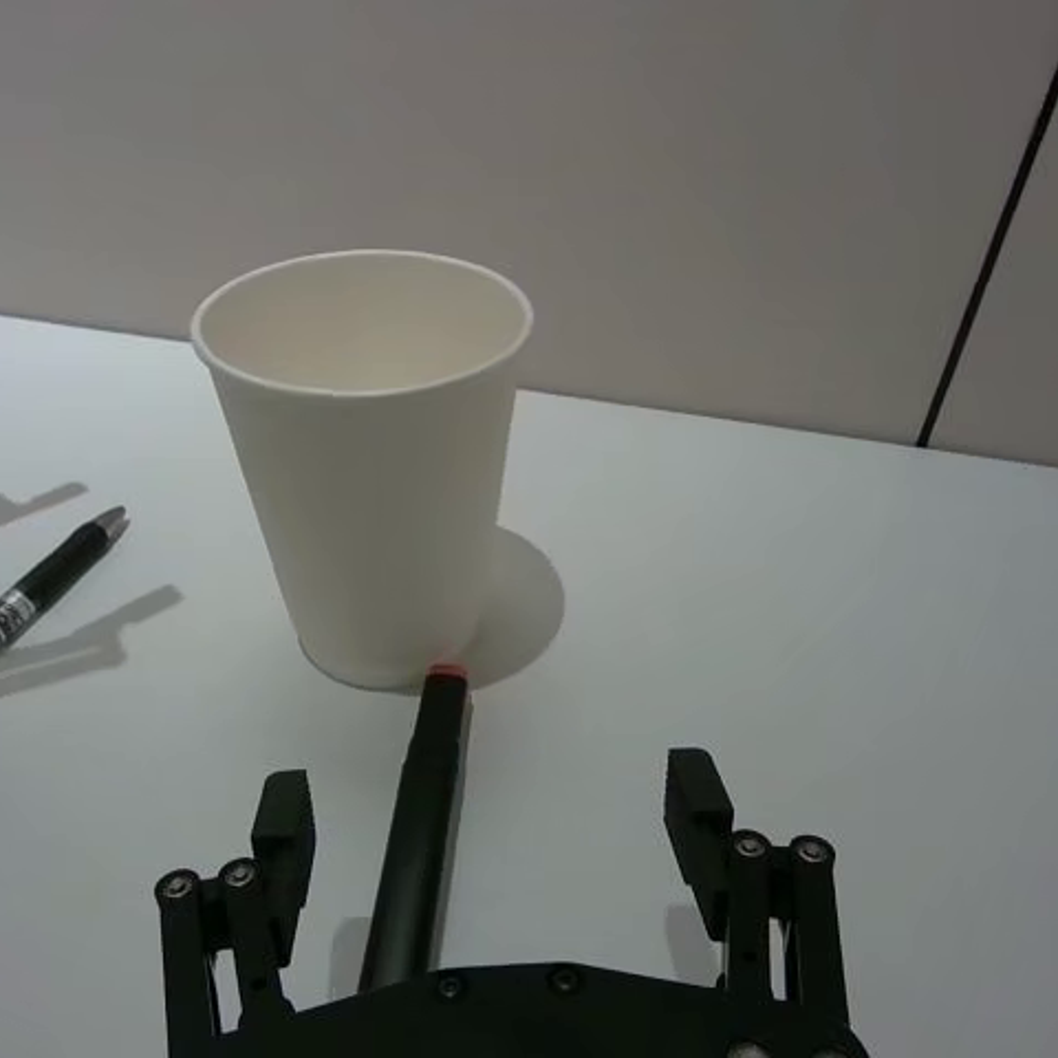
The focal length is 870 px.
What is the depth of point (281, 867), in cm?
15.0
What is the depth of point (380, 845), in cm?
23.1
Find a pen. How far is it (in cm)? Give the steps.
Position in the image: (413, 827)
Edge pixels: (392, 827), (454, 840)
Size in the image = sqrt((454 - 392)^2 + (840 - 827)^2) = 63 px
Physical size ≈ 1.6 cm
Distance = focal length * physical size / size in the image = 870 * 1.6 / 63 = 22.1 cm
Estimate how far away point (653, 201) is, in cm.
35.2
